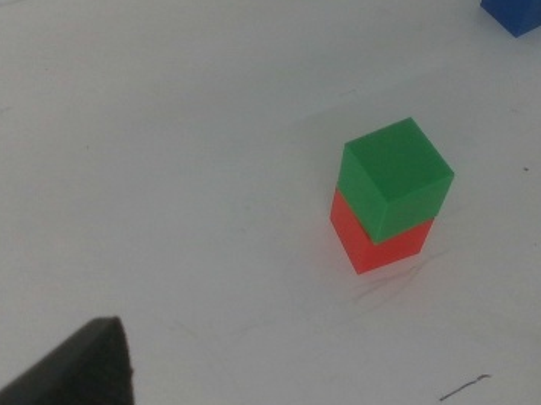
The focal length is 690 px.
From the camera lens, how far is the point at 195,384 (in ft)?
1.480

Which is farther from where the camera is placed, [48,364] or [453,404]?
[453,404]

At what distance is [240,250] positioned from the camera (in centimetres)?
50.2

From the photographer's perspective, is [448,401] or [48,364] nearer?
[48,364]

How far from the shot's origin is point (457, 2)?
0.641 m

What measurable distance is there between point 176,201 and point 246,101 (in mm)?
112

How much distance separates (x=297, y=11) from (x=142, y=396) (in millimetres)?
371

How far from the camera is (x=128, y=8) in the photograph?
640 millimetres

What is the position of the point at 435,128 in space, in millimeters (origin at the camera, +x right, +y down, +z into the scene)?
(136, -61, 560)

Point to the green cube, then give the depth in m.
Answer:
(396, 172), 0.401 m

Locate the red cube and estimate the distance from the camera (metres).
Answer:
(383, 253), 0.470 metres

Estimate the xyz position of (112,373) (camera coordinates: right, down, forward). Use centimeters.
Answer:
(-2.5, 2.7, 11.1)

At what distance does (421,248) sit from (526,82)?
20.4cm

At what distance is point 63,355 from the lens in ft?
0.340

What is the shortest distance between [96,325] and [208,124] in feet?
1.510

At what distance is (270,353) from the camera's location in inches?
18.12

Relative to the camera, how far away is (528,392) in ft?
1.447

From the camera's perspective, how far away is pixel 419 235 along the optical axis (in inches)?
18.28

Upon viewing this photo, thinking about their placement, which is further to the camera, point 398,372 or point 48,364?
point 398,372
